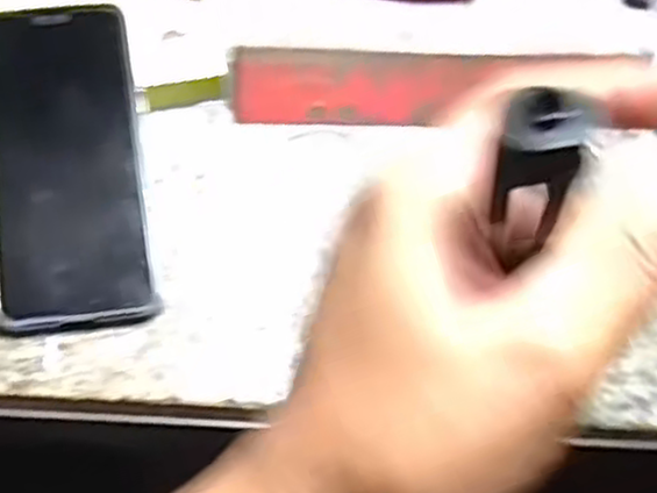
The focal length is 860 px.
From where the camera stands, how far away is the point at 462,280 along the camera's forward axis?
0.169m

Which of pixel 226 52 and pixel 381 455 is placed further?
pixel 226 52

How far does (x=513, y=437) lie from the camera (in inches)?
6.32

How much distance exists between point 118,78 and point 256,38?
8.9 centimetres

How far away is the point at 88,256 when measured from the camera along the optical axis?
36.8 cm

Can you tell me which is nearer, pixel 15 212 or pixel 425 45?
pixel 15 212

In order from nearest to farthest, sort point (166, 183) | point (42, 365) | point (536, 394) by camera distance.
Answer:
point (536, 394)
point (42, 365)
point (166, 183)

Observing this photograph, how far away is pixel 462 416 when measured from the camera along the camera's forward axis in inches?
6.33

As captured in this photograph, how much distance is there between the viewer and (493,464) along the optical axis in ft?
0.528

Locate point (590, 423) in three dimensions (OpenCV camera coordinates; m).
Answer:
(0.110, 0.076, 0.381)

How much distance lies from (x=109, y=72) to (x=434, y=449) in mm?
298

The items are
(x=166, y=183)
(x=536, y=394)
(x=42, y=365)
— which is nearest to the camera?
(x=536, y=394)

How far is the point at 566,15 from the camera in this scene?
0.513 meters

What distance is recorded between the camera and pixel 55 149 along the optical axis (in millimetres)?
384

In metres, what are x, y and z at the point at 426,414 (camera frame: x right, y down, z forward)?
(0.018, 0.031, 0.161)

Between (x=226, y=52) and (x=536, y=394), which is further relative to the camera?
(x=226, y=52)

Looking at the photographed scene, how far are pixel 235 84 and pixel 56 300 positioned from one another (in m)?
0.150

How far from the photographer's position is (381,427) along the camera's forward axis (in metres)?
0.162

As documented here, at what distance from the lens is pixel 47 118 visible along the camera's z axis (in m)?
0.389

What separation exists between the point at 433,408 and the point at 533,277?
32 millimetres

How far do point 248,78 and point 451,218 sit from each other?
0.286 metres

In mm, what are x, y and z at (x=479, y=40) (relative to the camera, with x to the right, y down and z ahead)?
(81, -112, 495)

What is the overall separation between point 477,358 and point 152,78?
0.968ft
